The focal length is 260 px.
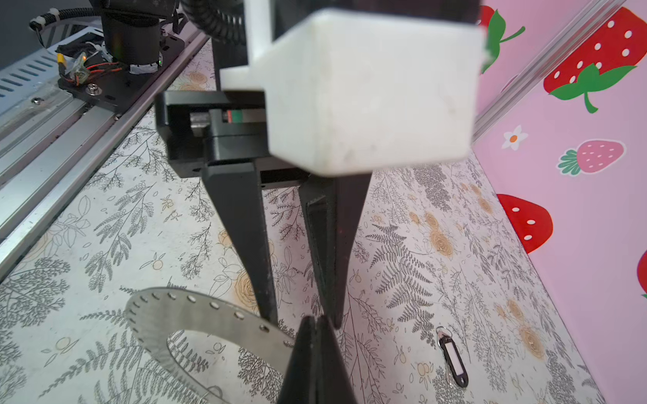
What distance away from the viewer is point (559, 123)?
0.581m

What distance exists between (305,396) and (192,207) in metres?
0.261

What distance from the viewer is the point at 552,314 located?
1.514 ft

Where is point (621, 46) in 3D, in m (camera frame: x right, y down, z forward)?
(0.591, -0.292, 0.513)

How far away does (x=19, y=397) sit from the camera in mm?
164

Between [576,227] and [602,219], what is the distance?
3.9cm

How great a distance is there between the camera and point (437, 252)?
0.419 meters

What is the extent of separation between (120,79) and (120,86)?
0.012 m

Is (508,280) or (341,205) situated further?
(508,280)

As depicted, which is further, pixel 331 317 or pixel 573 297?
pixel 573 297

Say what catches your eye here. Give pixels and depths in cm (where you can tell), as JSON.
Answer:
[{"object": "black-rimmed white tag", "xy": [453, 359], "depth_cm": 31.8}, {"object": "keyring", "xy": [198, 319]}]

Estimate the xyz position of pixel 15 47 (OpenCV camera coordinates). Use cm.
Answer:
(-36.9, -17.4, 28.8)

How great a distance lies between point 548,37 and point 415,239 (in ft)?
1.956

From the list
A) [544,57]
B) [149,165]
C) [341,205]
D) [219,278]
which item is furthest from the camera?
[544,57]

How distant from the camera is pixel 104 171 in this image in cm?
26.0

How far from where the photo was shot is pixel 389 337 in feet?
0.990

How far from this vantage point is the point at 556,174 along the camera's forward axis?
0.564m

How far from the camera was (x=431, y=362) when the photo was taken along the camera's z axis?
30.8 centimetres
